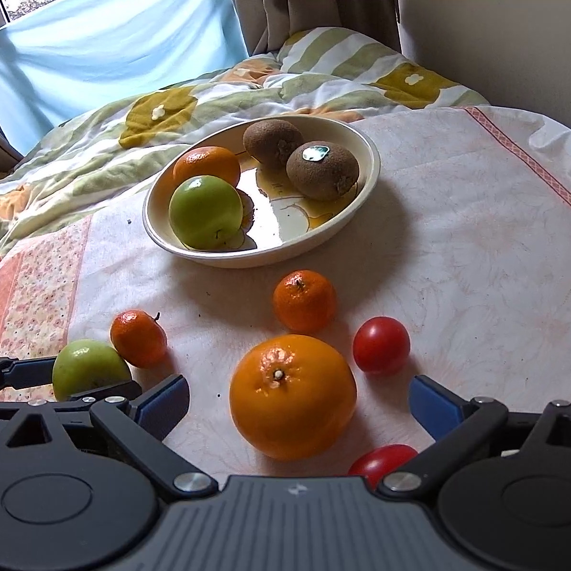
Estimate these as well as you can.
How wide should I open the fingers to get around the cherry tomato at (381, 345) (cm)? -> 3.1 centimeters
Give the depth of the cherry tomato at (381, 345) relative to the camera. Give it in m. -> 0.179 meters
